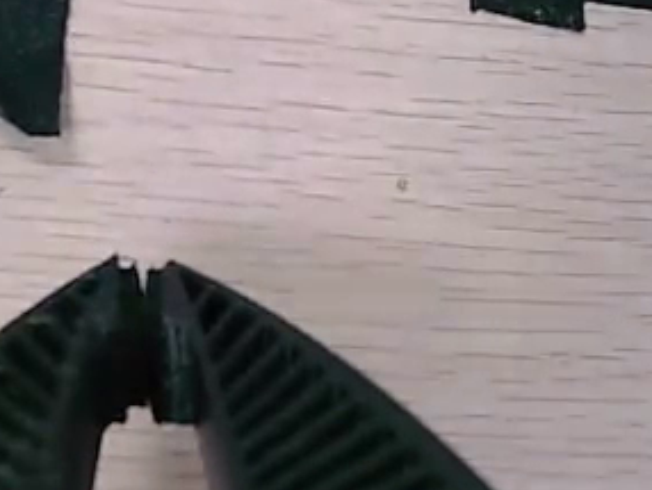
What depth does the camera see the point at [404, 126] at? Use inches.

The depth is 6.0 inches.

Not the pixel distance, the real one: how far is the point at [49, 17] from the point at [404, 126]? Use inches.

roughly 2.1 inches

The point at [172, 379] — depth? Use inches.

That's 4.6 inches.

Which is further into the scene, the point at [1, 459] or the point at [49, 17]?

I think the point at [49, 17].

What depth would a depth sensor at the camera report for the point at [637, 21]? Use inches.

6.5 inches from the camera.

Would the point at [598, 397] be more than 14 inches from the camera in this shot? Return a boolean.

false

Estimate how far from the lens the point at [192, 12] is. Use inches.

Around 5.7 inches.

